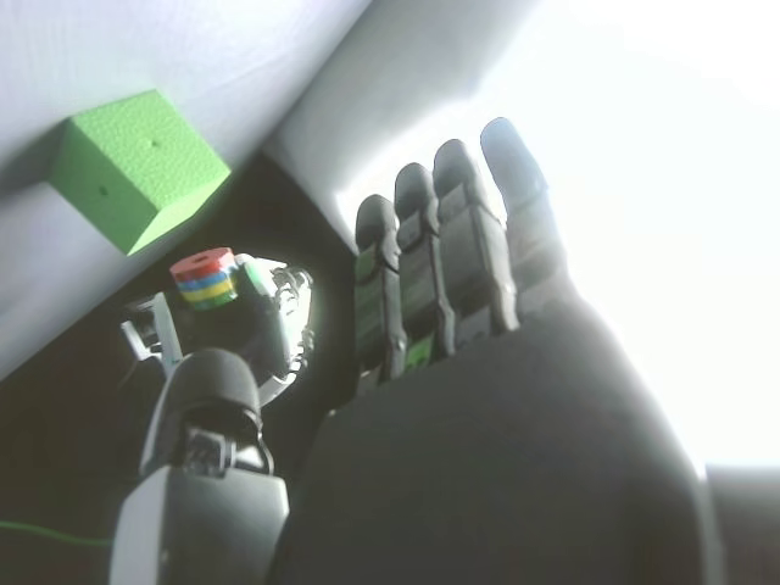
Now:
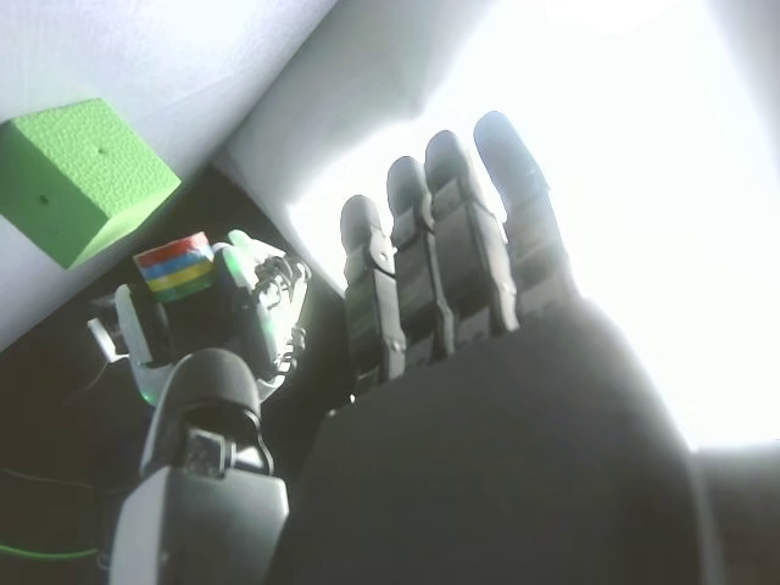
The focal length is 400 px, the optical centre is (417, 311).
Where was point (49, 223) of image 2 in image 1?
[107, 216]
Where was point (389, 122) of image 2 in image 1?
[443, 103]
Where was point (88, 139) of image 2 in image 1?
[142, 132]
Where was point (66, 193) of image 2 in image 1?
[122, 187]
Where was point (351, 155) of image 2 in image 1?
[402, 139]
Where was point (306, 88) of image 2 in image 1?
[358, 69]
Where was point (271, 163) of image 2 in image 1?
[321, 149]
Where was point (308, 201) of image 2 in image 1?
[358, 187]
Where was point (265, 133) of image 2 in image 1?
[315, 118]
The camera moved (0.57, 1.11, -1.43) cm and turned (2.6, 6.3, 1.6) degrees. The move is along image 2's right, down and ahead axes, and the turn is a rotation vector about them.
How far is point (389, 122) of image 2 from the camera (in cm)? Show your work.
Same point in image 1: (443, 103)
Lens distortion: small
With the camera's turn undone = (443, 103) rotated by (-2.6, -6.3, -1.6) degrees = (393, 126)
Parallax in x = 393 − 389 = 4 px, too small to triangulate
Estimated depth ≈ 44.5 cm
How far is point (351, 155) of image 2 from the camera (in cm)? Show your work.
Same point in image 1: (402, 139)
Lens distortion: small
With the camera's turn undone = (402, 139) rotated by (-2.6, -6.3, -1.6) degrees = (354, 159)
Parallax in y = 159 − 155 = 4 px, too small to triangulate
Estimated depth ≈ 48.4 cm
